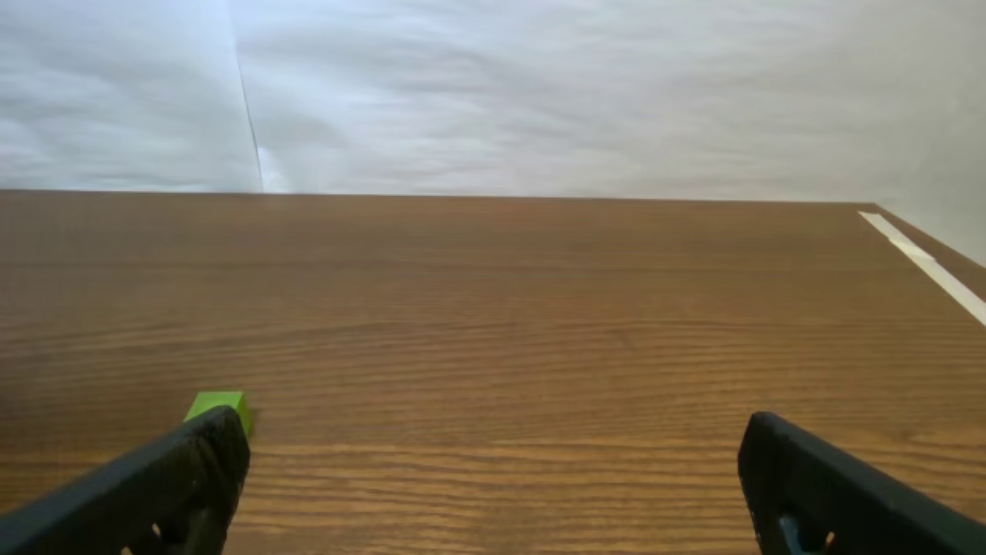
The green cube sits 30.0 centimeters from the camera.
